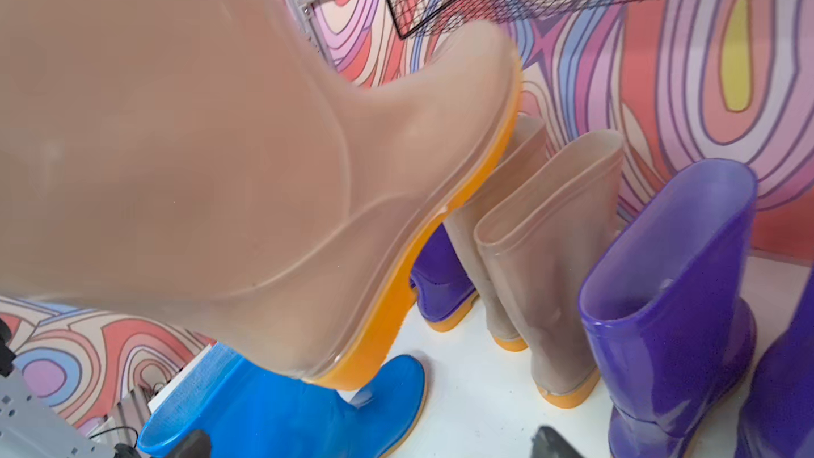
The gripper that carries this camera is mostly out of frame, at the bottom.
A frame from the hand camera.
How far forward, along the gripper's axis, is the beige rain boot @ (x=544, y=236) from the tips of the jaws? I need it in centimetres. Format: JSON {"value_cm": 23.7}
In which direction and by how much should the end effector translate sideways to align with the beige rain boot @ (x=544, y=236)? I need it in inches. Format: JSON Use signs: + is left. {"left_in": -5.9}
